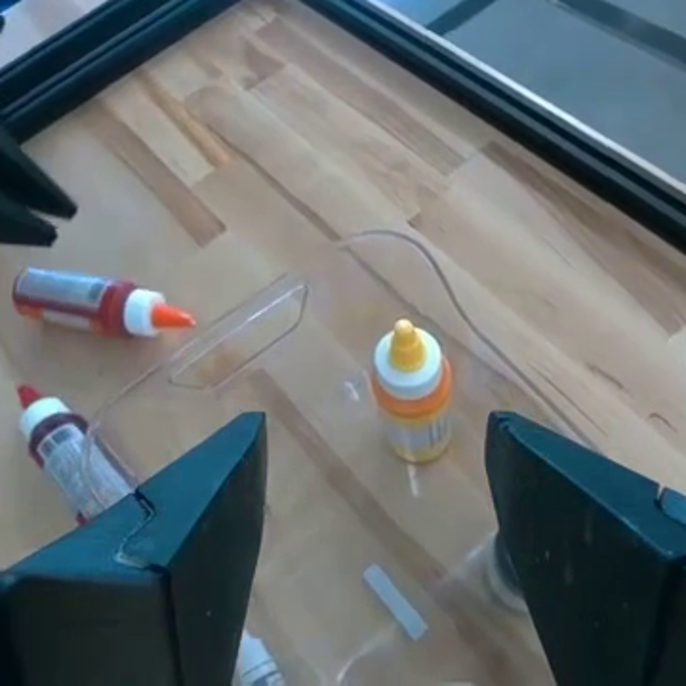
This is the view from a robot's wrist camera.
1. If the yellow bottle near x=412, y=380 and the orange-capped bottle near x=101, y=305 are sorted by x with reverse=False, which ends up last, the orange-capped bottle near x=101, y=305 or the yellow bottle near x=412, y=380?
The yellow bottle
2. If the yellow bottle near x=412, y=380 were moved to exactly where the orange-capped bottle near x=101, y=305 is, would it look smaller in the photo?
Yes
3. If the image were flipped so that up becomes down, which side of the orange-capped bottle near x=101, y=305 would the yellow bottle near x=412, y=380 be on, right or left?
Right
